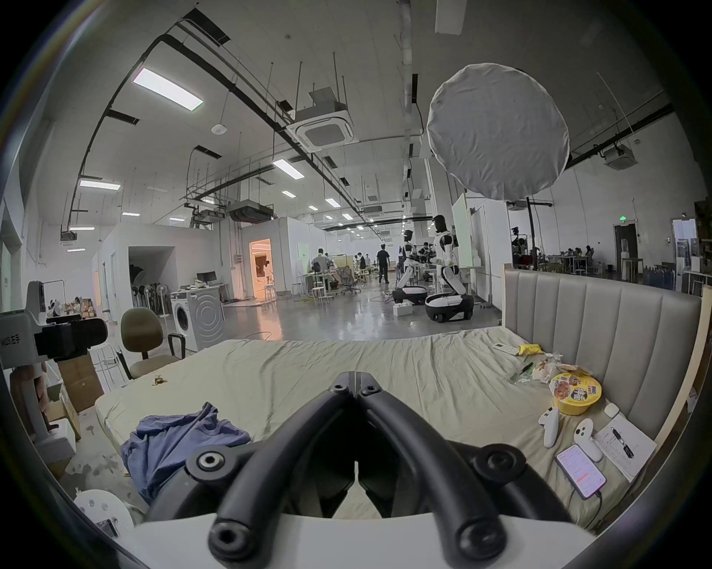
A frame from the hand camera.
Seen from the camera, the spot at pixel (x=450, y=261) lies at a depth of 2.73m.
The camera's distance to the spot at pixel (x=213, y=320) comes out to 2.51m.
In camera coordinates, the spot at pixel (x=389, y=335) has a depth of 2.71m.
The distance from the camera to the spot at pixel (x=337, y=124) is 2.78m.
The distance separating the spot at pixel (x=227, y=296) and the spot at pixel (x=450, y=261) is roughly 7.61m.
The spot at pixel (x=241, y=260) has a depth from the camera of 7.55m.
